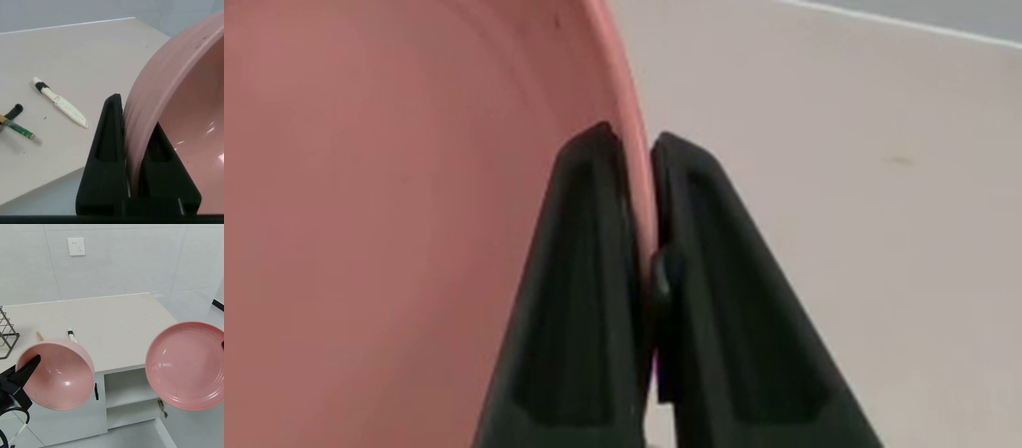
Estimate depth: the plate near x=284, y=211. Answer in mm. Roughly is fine. -> Somewhere near 171 millimeters.
What's the distance to the spot at x=683, y=70 from the camera position? Answer in mm. Roughly is fine. -> 712 millimeters, roughly.
Tell me by how much the spot at x=750, y=36 is farther from the camera than the spot at x=362, y=390. Answer in mm. Roughly is fine. -> The spot at x=750, y=36 sits 613 millimeters further back.
how far the spot at x=471, y=208 from the plate near x=284, y=211
Answer in mm. Roughly is fine. -> My estimate is 47 millimeters.
In this picture, how far from the camera is the spot at x=557, y=57? Answer in mm. Roughly is fine. -> 137 millimeters from the camera.
Of the spot at x=271, y=306 and the spot at x=974, y=317, is the latter farther from the camera? -> yes
